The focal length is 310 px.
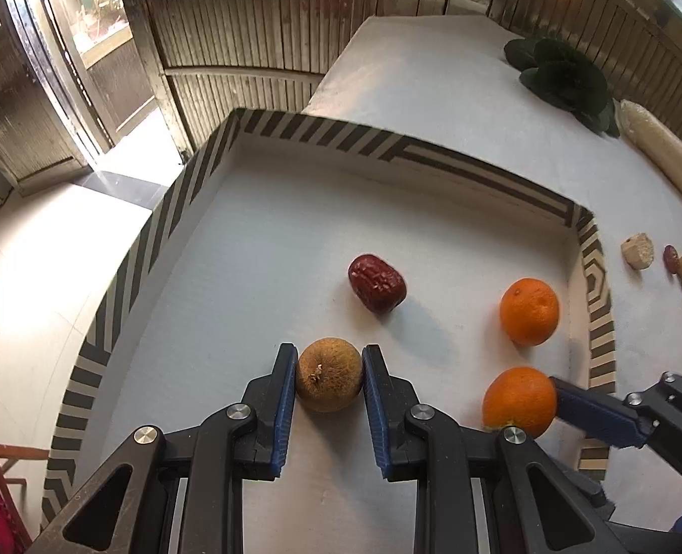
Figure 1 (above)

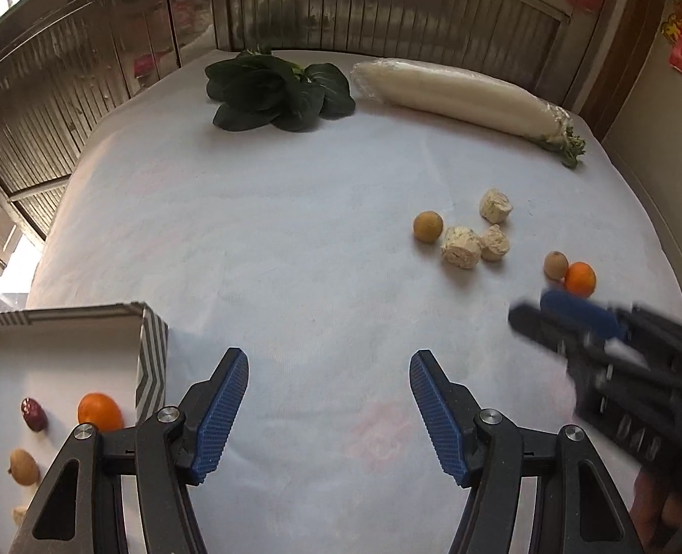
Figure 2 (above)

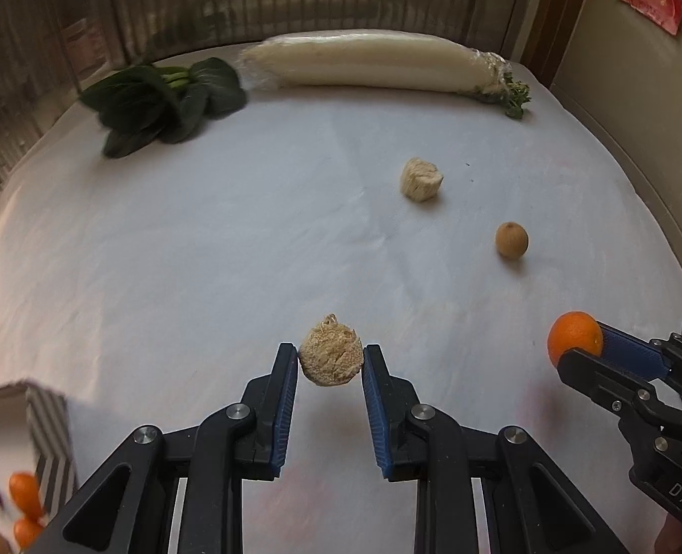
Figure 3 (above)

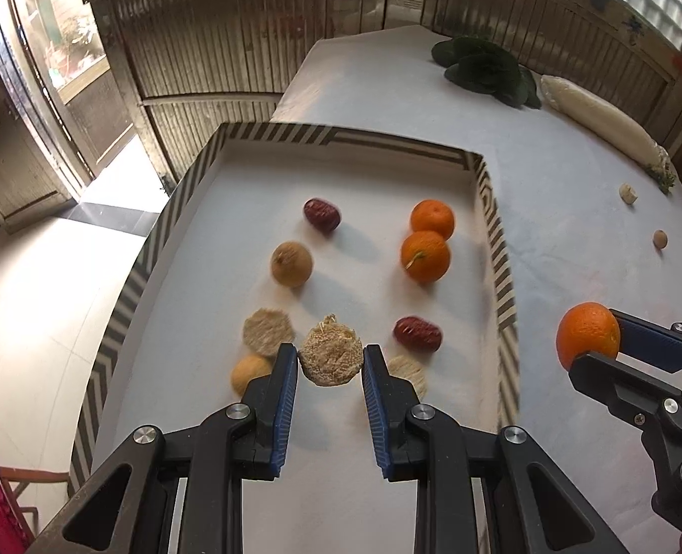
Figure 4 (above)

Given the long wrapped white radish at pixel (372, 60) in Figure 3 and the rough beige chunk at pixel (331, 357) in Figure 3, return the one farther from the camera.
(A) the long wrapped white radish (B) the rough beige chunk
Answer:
(A)
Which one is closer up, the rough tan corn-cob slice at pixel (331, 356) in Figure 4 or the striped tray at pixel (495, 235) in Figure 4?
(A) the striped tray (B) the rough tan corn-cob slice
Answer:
(B)
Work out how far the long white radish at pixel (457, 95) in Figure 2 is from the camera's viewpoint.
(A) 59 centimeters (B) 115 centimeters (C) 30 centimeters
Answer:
(C)
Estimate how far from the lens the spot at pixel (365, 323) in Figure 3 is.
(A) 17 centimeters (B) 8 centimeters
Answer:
(A)
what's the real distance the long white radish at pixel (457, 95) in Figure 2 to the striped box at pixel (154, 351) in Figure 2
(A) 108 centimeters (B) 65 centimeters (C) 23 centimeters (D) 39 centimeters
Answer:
(D)
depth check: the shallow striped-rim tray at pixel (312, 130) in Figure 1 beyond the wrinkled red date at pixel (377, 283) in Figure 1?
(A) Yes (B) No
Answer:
(A)
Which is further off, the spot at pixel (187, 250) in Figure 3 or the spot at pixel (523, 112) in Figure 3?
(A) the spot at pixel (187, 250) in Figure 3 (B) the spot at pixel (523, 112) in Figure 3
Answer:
(B)
